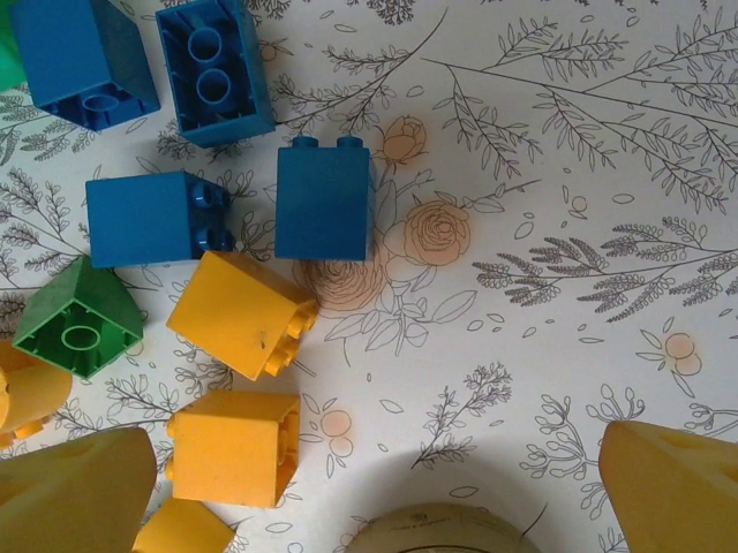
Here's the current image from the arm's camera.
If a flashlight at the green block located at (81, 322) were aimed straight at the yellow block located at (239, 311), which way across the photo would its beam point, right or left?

right

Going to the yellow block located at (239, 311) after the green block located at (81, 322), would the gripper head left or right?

right

